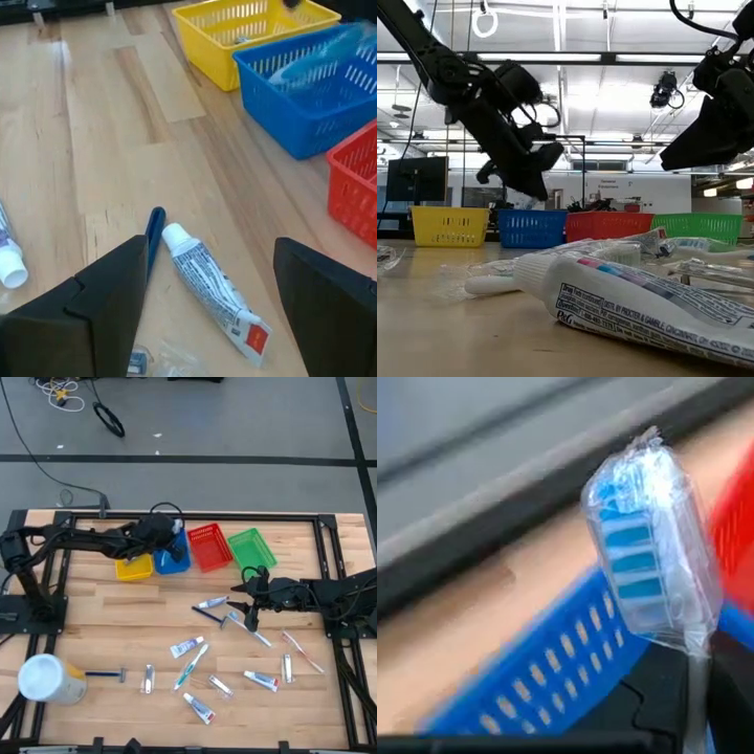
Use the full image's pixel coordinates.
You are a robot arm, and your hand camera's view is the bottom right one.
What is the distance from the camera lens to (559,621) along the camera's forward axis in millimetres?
147

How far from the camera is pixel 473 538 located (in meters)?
0.211

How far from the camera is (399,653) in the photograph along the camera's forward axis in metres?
0.205

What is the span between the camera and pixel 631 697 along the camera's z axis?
70 mm

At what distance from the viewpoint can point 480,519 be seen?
0.214 m

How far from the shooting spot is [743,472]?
0.170m

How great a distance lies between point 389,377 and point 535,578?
1690 mm

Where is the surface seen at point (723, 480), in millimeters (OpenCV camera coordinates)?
(88, -48, 233)

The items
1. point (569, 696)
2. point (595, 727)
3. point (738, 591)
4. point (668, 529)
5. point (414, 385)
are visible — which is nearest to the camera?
point (595, 727)

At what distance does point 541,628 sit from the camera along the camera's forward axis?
0.143 m

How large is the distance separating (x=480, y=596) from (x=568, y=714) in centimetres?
7.8

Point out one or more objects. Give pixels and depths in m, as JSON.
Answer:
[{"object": "wrapped toothbrush", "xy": [649, 558], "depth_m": 0.091}]

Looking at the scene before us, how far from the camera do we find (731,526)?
175 millimetres

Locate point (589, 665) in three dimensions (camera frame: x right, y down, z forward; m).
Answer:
(0.009, 0.036, 0.160)

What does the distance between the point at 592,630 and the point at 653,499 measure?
0.079 meters

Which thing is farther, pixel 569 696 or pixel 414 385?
pixel 414 385

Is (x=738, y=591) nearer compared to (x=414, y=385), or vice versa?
(x=738, y=591)

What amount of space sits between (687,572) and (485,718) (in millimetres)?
84
